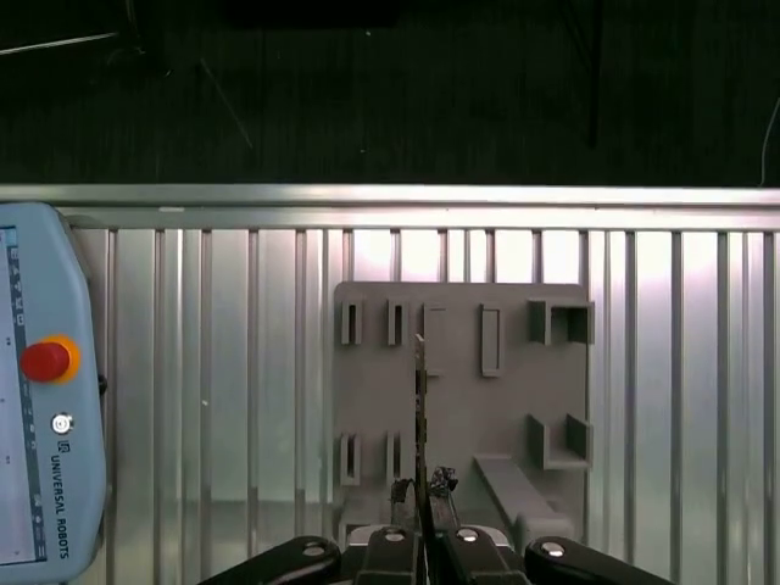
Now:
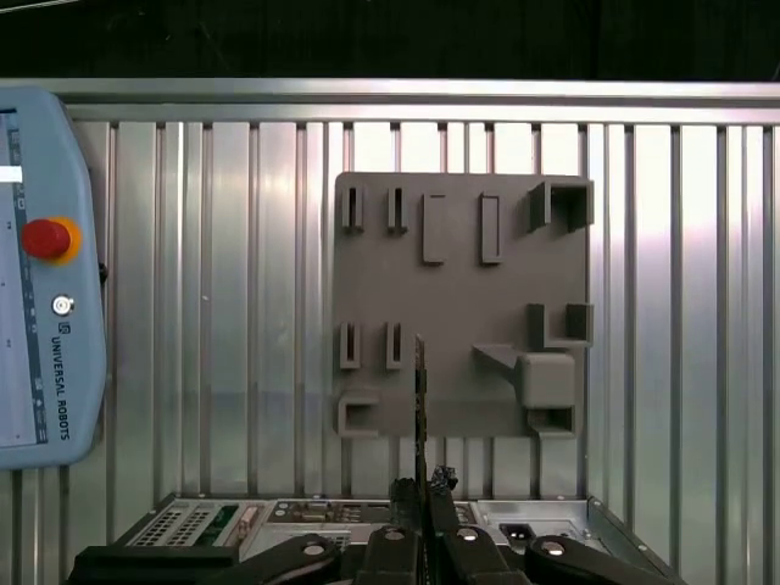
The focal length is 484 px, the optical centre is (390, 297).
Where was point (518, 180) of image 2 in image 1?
[518, 290]
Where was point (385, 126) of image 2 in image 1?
[385, 232]
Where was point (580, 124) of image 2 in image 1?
[581, 230]
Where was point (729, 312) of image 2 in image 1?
[729, 419]
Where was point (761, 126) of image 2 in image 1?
[761, 232]
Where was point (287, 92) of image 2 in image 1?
[286, 198]
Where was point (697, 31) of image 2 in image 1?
[697, 66]
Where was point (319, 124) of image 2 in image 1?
[319, 231]
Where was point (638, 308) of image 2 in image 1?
[638, 416]
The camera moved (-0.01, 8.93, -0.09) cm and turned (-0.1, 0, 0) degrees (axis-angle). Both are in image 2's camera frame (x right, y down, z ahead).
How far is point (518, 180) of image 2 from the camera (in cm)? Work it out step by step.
Same point in image 1: (518, 290)
Lens distortion: small
Corrected for the turn = (518, 290) rotated by (0.1, 0, 0) degrees = (518, 289)
Parallax in y = 289 - 180 = 109 px
Pixels from centre = 289 - 297 = -8 px
Depth = (focal length * move down - pixels from centre * move ahead) / parallax = (484 * 8.93 - (-8) * (-0.09)) / 109 = (4322.12 - 0.72) / 109 = 4321.4 / 109 = 39.6 cm
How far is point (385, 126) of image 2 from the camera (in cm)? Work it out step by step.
Same point in image 1: (385, 232)
Lens distortion: small
Corrected for the turn = (385, 232) rotated by (0.1, 0, 0) degrees = (385, 231)
Parallax in y = 231 - 126 = 105 px
Pixels from centre = 231 - 297 = -66 px
Depth = (focal length * move down - pixels from centre * move ahead) / parallax = (484 * 8.93 - (-66) * (-0.09)) / 105 = (4322.12 - 5.94) / 105 = 4316.18 / 105 = 41.1 cm
